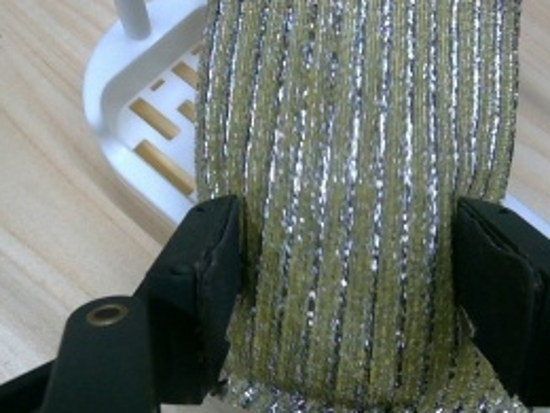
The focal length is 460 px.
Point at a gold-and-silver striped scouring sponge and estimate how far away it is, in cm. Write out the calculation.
Pixel: (360, 58)
Endpoints: (199, 193), (504, 191)
Apparent size = sqrt((504 - 199)^2 + (193 - 191)^2) = 305 px
Real size: about 6.4 cm
Distance = focal length * real size / apparent size = 460 * 6.4 / 305 = 9.7 cm
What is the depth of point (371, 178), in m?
0.09
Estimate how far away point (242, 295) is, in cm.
9.1
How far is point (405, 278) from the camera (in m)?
0.09
